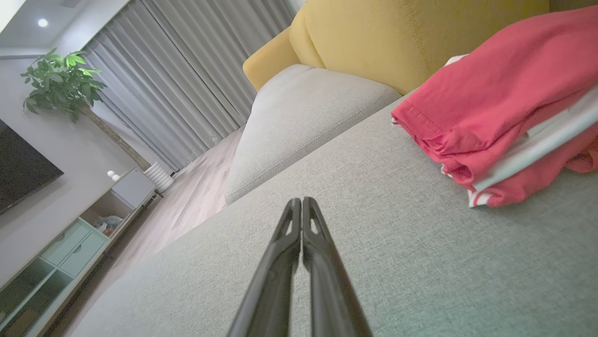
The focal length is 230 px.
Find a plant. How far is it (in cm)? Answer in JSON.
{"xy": [67, 90], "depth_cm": 235.6}
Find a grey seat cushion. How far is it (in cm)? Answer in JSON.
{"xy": [314, 101], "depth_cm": 70.7}
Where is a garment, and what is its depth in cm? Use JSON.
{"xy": [497, 92], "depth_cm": 16.9}
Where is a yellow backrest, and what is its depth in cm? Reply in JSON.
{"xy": [387, 41], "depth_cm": 52.1}
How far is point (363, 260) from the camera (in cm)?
18.2
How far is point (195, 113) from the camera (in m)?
3.464
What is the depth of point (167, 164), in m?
3.773
